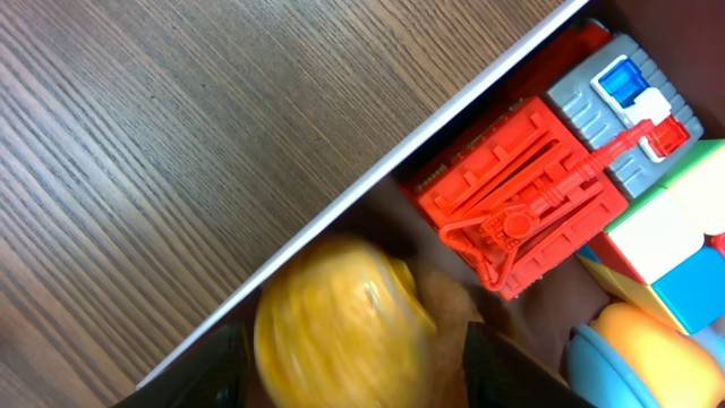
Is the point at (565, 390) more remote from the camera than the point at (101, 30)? no
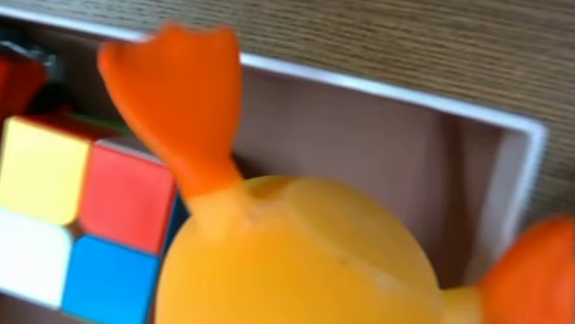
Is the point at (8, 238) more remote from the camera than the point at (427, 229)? no
